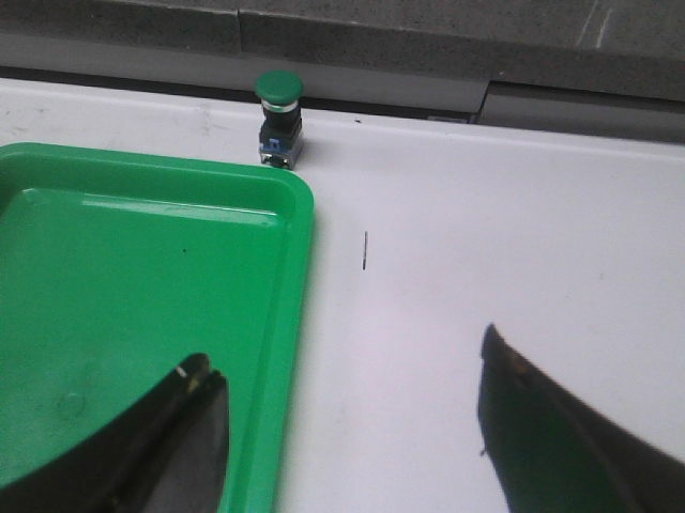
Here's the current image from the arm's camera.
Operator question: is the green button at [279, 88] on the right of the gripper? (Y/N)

N

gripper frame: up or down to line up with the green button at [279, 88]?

Up

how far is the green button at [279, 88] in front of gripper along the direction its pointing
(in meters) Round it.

About 0.33 meters

